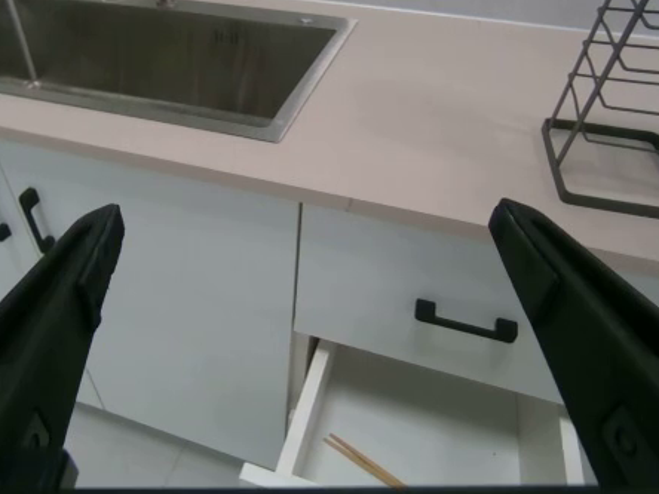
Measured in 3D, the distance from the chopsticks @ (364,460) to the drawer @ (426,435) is 10.7 cm.
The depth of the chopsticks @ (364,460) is 68.9 cm.
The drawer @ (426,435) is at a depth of 73.6 cm.
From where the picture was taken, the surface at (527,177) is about 51.4 cm away.
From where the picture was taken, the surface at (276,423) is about 78.3 cm away.
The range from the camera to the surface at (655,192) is 50.7 cm.
